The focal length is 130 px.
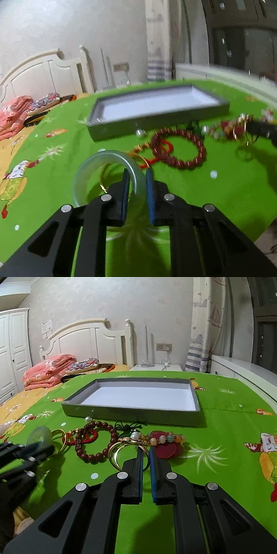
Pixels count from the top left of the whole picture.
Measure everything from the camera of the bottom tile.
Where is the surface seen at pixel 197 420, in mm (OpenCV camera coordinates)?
(99, 9, 207)

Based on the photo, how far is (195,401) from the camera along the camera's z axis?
238 mm

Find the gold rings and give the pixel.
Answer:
[122, 454]

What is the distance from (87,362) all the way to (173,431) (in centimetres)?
123.2

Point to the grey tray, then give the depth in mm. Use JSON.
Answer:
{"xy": [131, 417], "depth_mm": 235}

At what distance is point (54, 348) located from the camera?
146.8cm

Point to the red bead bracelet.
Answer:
[99, 445]

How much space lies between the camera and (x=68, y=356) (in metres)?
1.398

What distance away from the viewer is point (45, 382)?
117.8cm

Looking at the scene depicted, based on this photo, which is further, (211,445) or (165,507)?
(211,445)

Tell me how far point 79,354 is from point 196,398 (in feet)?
5.623

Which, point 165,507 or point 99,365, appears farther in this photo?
point 99,365

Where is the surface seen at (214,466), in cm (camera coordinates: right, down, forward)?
(9.9, 6.7, 14.4)

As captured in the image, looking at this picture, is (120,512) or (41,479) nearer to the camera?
(120,512)

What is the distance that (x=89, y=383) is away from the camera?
1.213 ft

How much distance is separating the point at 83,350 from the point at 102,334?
345mm

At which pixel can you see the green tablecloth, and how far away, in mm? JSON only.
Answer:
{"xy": [229, 469], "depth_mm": 134}

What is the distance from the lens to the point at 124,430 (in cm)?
22.0

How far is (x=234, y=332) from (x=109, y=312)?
132.2 centimetres

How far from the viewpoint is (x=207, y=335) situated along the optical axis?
0.700m

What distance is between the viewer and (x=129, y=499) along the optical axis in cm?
6.1
